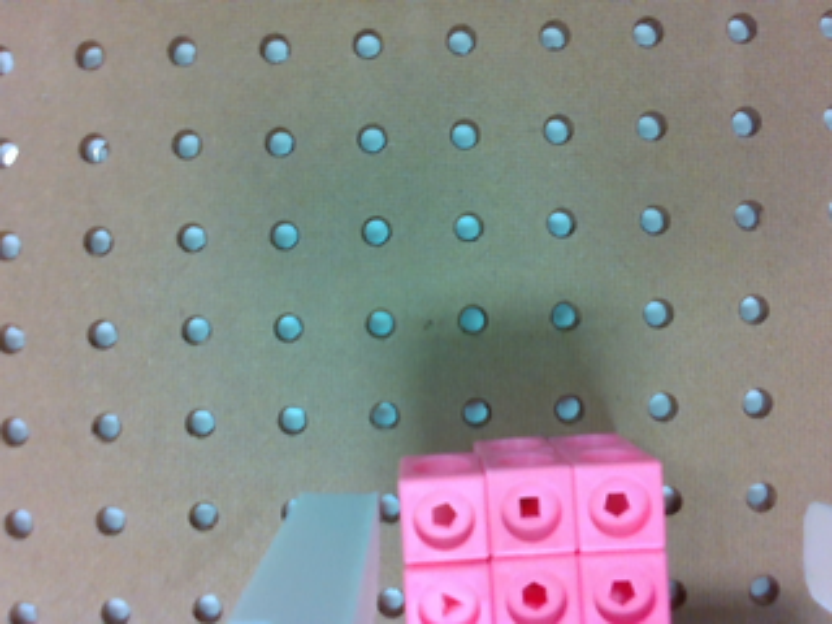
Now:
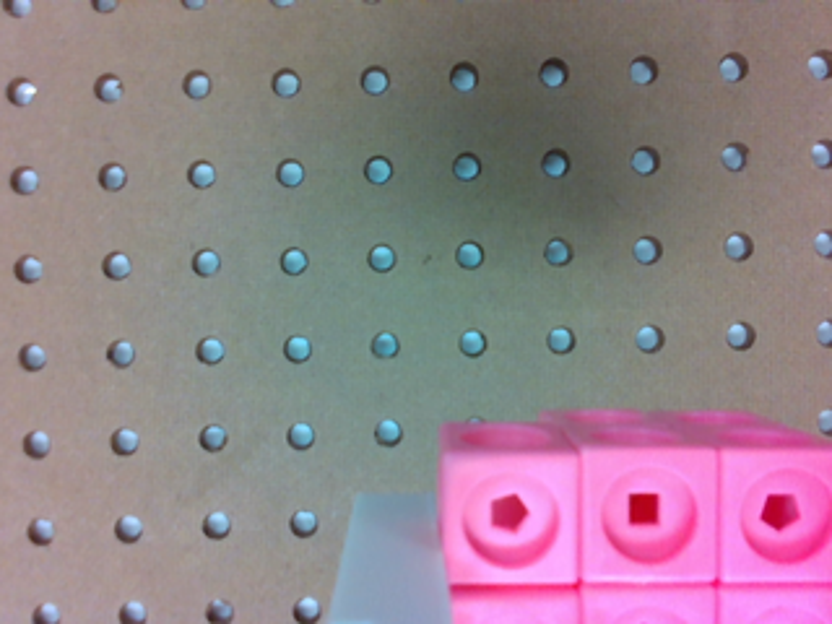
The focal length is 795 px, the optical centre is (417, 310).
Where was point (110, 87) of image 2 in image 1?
[96, 147]
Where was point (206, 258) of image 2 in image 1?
[196, 325]
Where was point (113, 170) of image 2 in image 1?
[98, 234]
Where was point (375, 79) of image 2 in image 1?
[372, 137]
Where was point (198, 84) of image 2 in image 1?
[188, 143]
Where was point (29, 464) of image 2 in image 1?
[12, 544]
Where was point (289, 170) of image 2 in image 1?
[284, 232]
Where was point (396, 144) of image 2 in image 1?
[395, 204]
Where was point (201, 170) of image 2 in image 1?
[191, 233]
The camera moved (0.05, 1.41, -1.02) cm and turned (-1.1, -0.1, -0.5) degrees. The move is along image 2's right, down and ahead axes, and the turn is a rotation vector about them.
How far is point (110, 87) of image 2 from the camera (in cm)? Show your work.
Same point in image 1: (96, 147)
Lens distortion: small
With the camera's turn undone = (96, 147) rotated by (1.1, 0.1, 0.5) degrees = (98, 128)
Shift in y = 128 − 87 = 41 px
Pixels from centre = 128 − 310 = -182 px
Depth = (focal length × move down − pixels from centre × move ahead) ÷ shift = (795 × 1.41 − (-182) × (-1.02)) ÷ 41 = (1120.95 − 185.64) ÷ 41 = 935.31 ÷ 41 = 22.8 cm
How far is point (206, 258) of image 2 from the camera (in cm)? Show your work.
Same point in image 1: (196, 325)
Lens distortion: small
With the camera's turn undone = (196, 325) rotated by (1.1, 0.1, 0.5) degrees = (197, 308)
Shift in y = 308 − 258 = 50 px
Pixels from centre = 308 − 310 = -2 px
Depth = (focal length × move down − pixels from centre × move ahead) ÷ shift = (795 × 1.41 − (-2) × (-1.02)) ÷ 50 = (1120.95 − 2.04) ÷ 50 = 1118.91 ÷ 50 = 22.4 cm
